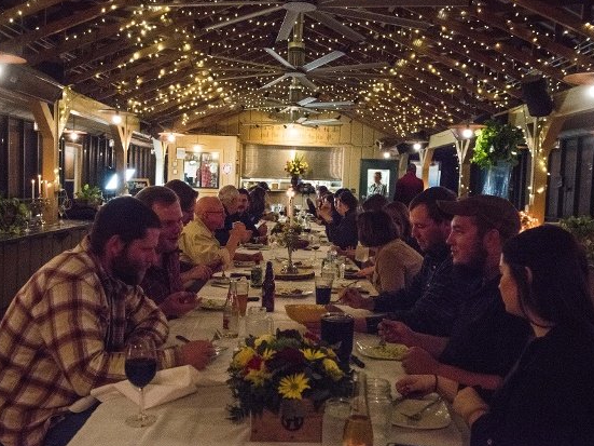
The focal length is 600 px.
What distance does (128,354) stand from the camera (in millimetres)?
1611

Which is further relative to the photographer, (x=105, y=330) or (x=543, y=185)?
(x=543, y=185)

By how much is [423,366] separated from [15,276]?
5.86 m

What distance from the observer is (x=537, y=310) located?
5.10 feet

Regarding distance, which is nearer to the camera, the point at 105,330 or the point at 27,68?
the point at 105,330

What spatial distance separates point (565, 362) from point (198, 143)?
18224 millimetres

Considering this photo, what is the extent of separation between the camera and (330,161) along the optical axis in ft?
67.7

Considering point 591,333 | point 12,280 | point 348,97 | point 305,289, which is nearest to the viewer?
point 591,333

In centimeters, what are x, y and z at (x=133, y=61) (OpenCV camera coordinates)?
(-289, -285, 1051)

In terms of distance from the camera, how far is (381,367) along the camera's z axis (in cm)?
223

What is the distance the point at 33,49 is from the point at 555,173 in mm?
9469

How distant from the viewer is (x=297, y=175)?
12.7m

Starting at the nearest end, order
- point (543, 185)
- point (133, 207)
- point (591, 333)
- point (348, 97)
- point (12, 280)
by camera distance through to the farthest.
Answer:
point (591, 333), point (133, 207), point (12, 280), point (543, 185), point (348, 97)

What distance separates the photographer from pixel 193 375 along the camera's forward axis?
1.87 m

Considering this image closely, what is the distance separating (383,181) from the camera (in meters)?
21.3

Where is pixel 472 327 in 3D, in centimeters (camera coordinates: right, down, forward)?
(63, 37, 217)

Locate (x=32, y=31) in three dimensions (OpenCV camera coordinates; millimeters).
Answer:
(-3259, -2354, 7317)

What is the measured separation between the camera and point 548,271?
1.53 m

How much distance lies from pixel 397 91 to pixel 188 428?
13.3m

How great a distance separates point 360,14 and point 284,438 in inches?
172

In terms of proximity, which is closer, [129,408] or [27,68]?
[129,408]

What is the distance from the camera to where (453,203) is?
251 cm

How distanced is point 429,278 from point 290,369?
2058mm
